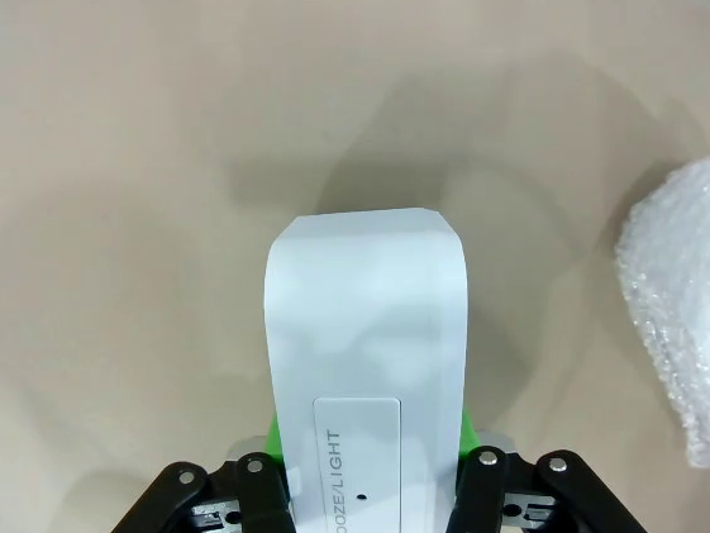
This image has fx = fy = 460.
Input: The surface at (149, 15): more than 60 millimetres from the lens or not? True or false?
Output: true
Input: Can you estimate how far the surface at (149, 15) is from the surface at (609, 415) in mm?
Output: 273 millimetres
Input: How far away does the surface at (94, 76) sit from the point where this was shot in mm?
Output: 150 millimetres
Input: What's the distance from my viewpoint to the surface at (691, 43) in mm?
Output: 152 millimetres
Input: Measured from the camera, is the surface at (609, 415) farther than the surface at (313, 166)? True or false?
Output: true
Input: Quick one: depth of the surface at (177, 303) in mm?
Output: 176 millimetres
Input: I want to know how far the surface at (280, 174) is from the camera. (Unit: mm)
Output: 164 millimetres
